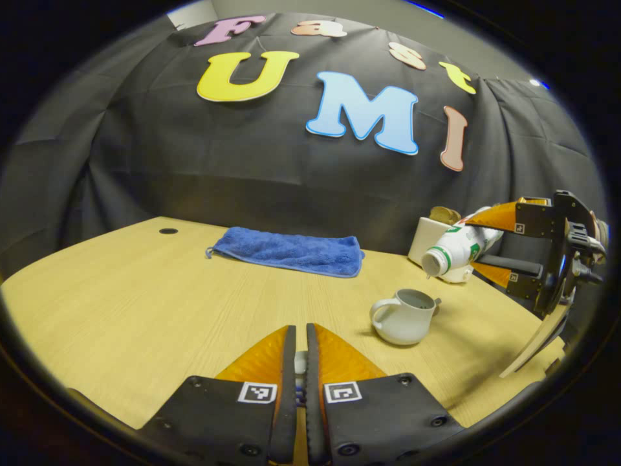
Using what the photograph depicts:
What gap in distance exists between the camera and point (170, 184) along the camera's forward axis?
585 mm

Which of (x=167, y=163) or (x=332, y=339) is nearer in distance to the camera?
(x=332, y=339)

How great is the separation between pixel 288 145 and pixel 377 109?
1.190ft

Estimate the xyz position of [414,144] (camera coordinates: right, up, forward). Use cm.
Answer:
(38.5, 36.6, 61.2)

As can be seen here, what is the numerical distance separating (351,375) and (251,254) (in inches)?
16.22

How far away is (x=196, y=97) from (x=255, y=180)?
0.44 meters

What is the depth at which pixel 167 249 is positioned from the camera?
39.9 cm

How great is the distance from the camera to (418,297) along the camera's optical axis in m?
0.28

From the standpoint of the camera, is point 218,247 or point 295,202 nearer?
point 218,247

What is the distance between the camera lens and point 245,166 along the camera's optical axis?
60.7 cm

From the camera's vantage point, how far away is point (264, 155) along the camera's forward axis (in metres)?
0.60

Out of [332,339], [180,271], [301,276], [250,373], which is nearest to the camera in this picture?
[250,373]

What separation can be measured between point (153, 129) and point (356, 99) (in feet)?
2.46

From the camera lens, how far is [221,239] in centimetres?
45.5

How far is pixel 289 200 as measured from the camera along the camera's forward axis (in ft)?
2.13

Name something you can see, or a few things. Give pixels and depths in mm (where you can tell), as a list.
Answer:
- white box (424,237): 625 mm
- water bottle (458,249)
- small lid (300,362): 82 mm

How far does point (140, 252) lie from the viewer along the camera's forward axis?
34.2 centimetres

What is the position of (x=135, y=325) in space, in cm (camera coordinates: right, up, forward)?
(-21.4, -13.0, 15.8)
